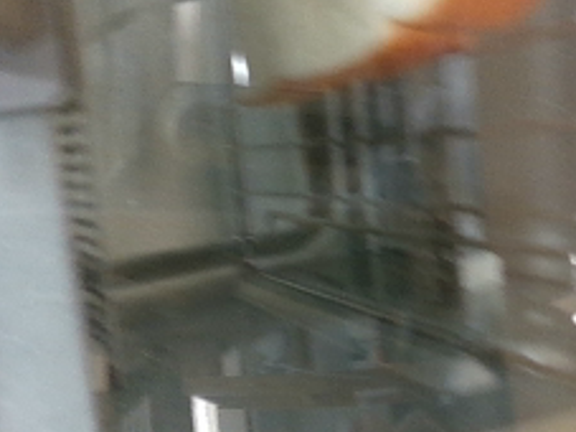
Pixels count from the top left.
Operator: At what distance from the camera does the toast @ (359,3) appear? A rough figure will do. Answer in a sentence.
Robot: In camera coordinates, the toast @ (359,3) has a depth of 17 centimetres.
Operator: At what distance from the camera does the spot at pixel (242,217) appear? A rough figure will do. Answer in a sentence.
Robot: In camera coordinates, the spot at pixel (242,217) has a depth of 35 centimetres.
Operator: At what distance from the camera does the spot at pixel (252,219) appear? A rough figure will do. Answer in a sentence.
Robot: In camera coordinates, the spot at pixel (252,219) has a depth of 35 centimetres.
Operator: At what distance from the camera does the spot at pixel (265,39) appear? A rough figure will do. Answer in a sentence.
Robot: In camera coordinates, the spot at pixel (265,39) has a depth of 22 centimetres.
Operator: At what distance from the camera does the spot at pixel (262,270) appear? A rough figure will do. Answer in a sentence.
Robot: In camera coordinates, the spot at pixel (262,270) has a depth of 34 centimetres.
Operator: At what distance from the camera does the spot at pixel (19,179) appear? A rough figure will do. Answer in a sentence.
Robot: In camera coordinates, the spot at pixel (19,179) has a depth of 12 centimetres.
